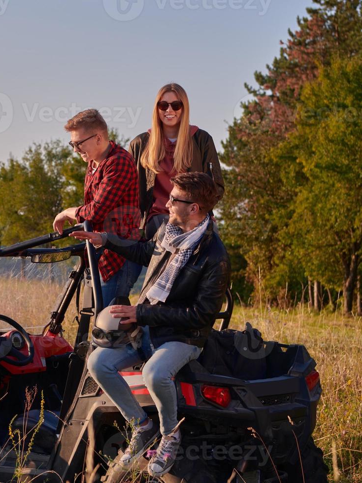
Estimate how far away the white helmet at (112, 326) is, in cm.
711.7
